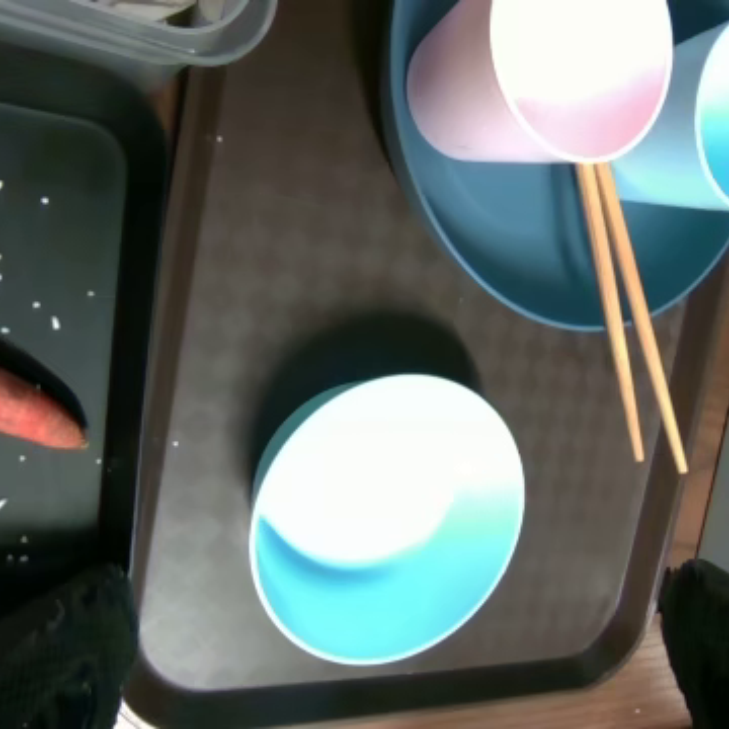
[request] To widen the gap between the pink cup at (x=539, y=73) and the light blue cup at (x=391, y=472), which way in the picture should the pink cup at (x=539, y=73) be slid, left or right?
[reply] right
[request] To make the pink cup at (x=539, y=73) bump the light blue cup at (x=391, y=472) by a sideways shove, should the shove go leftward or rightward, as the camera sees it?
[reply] leftward
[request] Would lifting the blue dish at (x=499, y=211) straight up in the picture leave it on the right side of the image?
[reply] yes
